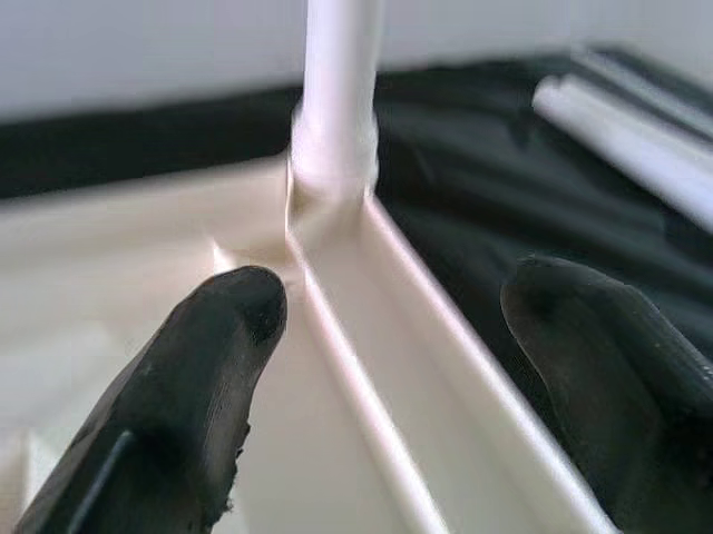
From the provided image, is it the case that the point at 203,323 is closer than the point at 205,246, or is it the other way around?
the point at 203,323

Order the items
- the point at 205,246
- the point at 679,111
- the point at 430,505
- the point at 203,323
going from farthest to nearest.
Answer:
the point at 679,111
the point at 205,246
the point at 430,505
the point at 203,323

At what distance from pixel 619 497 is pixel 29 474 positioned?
0.184 metres

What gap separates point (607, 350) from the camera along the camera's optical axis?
0.220 feet

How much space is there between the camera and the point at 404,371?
20.0cm

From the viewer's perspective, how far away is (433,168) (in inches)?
13.33

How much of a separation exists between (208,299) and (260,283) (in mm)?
15

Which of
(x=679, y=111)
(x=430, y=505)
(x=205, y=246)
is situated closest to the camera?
(x=430, y=505)

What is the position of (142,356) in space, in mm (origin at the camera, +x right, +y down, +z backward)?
(-31, 13, -64)

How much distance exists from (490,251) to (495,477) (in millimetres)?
140

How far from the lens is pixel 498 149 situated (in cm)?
37.1

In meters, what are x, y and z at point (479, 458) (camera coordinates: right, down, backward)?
(0.047, 0.076, -0.176)

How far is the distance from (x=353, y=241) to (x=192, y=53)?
0.236m

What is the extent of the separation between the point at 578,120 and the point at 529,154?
62 mm

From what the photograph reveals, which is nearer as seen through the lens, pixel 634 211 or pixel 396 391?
pixel 396 391

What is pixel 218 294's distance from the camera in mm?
79

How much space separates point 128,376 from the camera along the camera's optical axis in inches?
2.40

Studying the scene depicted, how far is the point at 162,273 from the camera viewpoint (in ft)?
0.737

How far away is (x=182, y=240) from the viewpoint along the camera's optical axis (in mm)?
241

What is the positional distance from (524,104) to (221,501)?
461mm

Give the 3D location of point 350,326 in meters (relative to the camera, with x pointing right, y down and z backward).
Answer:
(-0.005, 0.029, -0.214)

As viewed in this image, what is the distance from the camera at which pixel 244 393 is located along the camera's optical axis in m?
0.077

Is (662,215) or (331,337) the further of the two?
(662,215)
